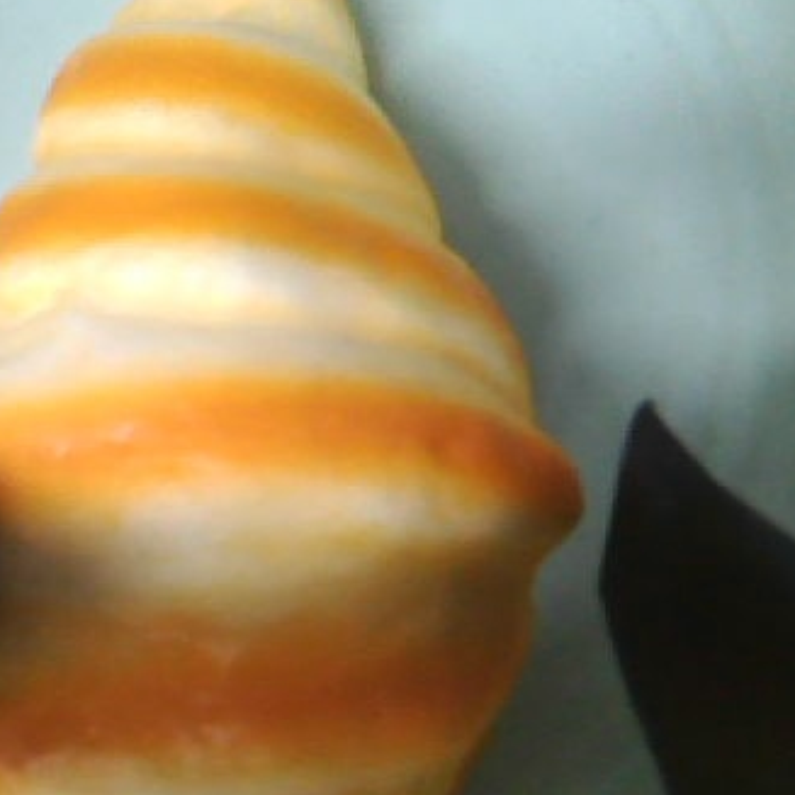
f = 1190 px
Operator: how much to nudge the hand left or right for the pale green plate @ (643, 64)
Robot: The TCP must translate sideways to align with the pale green plate @ (643, 64), by 0.052 meters to the right.
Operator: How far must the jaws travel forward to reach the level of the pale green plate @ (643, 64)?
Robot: The fingertips would draw level with the pale green plate @ (643, 64) after a forward move of 0.066 meters.
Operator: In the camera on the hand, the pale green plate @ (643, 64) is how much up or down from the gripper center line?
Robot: The up/down offset of the pale green plate @ (643, 64) from the tool axis, in the end effector's frame, is 0.033 meters up.
